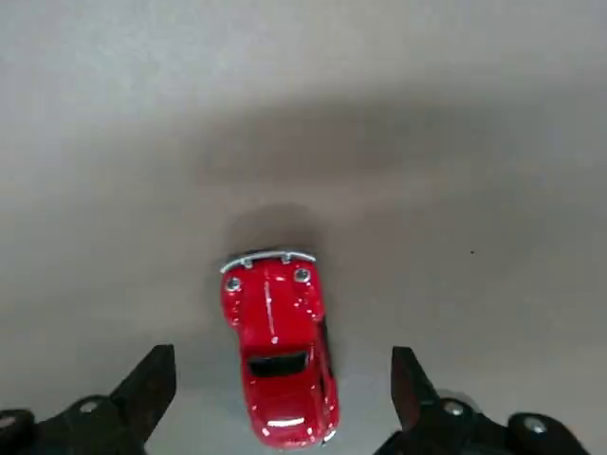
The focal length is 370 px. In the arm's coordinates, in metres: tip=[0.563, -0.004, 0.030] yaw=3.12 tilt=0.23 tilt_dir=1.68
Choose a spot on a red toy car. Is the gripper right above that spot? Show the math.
Red toy car: pixel (278, 348)
Going straight down, the gripper lands at: (285, 349)
Gap right in the image ≈ -0.003 m
Gap up in the image ≈ 0.001 m
Image right, in the arm's axes = (cos(yaw), sin(yaw)) = (cos(3.12), sin(3.12)) = (-1.000, 0.022)
Image up, in the arm's axes = (-sin(yaw), cos(yaw)) = (-0.022, -1.000)
Move = gap right × image right + gap up × image up = -0.003 × (-1.000, 0.022) + 0.001 × (-0.022, -1.000) = (0.003, -0.001) m
New position = tip + move = (0.563, -0.004) + (0.003, -0.001) = (0.566, -0.005) m
Length of the move = √(0.003² + (-0.001)²) = 0.003 m
Lined up (within 0.02 m)? 0.003 < 0.02, so yes
